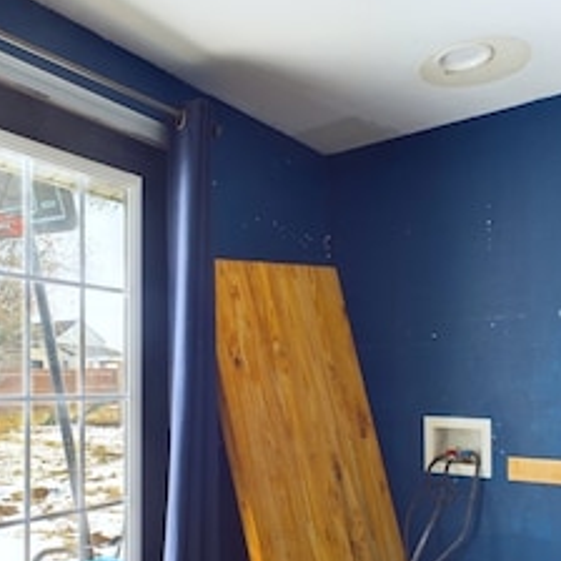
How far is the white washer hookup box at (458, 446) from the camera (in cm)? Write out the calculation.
Endpoints: (423, 447), (492, 447)
Real span ≈ 29.9 cm
Apparent span = 492 − 423 = 69 px
Focal length ≈ 630 px
Distance = focal length × real span / apparent span = 630 × 29.9 / 69 = 273.0 cm
